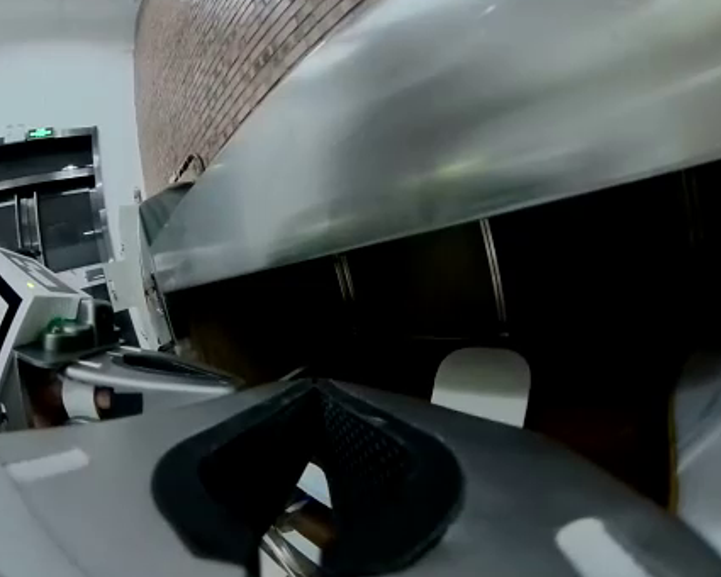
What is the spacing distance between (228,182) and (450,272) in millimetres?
457

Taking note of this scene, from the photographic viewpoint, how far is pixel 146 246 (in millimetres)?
680

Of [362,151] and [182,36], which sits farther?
[182,36]

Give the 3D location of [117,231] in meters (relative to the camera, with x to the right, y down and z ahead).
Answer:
(-2.769, -0.584, 2.122)

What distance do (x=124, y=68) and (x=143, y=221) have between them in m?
3.845

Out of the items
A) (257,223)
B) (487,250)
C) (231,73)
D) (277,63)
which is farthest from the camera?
(231,73)

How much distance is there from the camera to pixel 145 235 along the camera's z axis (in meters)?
0.675

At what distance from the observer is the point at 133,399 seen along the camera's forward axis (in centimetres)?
9.9

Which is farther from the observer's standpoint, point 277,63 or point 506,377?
point 277,63

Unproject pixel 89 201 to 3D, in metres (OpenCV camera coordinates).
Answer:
(-3.196, -0.953, 1.922)

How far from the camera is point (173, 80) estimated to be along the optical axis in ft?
3.923

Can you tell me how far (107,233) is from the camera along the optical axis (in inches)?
80.24

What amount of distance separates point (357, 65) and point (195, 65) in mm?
1807

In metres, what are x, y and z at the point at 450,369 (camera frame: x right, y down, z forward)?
(0.121, 0.109, 0.339)

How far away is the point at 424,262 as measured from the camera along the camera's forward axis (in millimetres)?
531

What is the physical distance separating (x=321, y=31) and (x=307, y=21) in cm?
8.6

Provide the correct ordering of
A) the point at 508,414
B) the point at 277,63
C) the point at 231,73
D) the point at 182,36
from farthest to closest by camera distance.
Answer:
the point at 182,36, the point at 231,73, the point at 277,63, the point at 508,414

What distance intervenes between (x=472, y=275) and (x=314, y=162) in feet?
1.501

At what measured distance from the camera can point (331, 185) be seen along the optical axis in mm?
86

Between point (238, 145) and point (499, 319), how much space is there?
1.659 feet

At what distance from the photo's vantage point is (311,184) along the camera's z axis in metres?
0.090

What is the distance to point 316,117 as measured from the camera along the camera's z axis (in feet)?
0.258

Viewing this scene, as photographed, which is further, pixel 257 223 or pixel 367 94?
pixel 257 223
